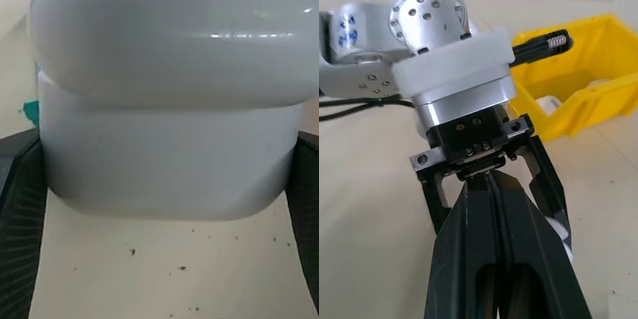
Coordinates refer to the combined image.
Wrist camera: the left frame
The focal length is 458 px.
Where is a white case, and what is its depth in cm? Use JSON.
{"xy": [187, 108], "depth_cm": 8.1}
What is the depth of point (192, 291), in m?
0.183
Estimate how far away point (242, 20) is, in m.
0.073
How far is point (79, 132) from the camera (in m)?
0.085
